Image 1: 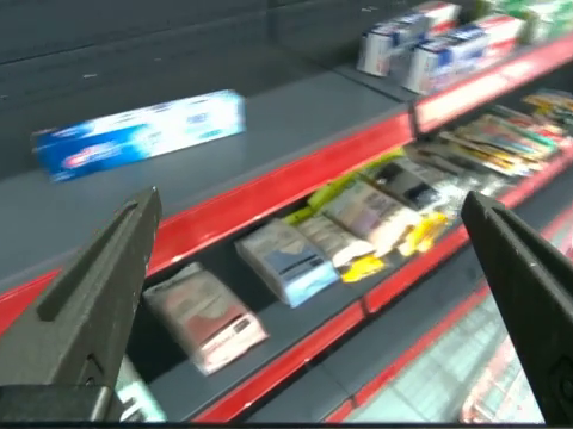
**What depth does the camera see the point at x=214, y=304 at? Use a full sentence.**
The estimated depth of the point at x=214, y=304 from the camera is 29.1 in.

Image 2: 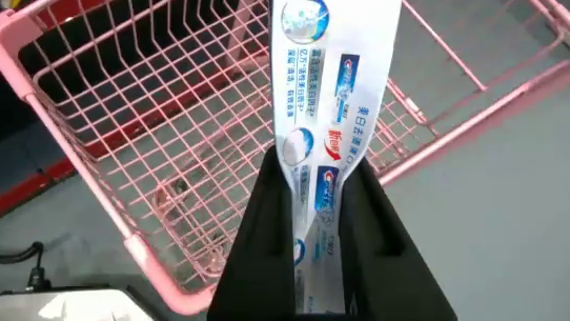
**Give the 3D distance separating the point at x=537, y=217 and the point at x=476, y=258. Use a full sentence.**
distance from the point at x=537, y=217 to the point at x=476, y=258 is roughly 11.0 in

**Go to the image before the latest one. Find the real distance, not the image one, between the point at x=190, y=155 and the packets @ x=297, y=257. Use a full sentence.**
The Euclidean distance from the point at x=190, y=155 to the packets @ x=297, y=257 measures 17.3 in.

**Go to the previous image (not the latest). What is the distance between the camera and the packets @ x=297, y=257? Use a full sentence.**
The camera is separated from the packets @ x=297, y=257 by 32.2 in.

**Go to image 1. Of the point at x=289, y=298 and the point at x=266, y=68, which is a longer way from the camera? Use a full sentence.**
Between the point at x=289, y=298 and the point at x=266, y=68, the object deeper in the scene is the point at x=289, y=298.

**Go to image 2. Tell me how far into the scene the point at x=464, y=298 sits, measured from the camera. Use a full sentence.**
Relative to the camera, the point at x=464, y=298 sits at a depth of 40.7 in.

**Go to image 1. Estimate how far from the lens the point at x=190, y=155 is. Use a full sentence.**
The image puts the point at x=190, y=155 at a depth of 16.8 in.

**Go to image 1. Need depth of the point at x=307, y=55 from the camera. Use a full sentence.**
The z-distance from the camera to the point at x=307, y=55 is 25.9 in.

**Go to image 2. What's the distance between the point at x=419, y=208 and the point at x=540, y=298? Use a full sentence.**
The segment joining the point at x=419, y=208 and the point at x=540, y=298 has a length of 18.8 in.

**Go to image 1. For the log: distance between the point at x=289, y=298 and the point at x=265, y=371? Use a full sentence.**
The distance from the point at x=289, y=298 to the point at x=265, y=371 is 5.5 in.

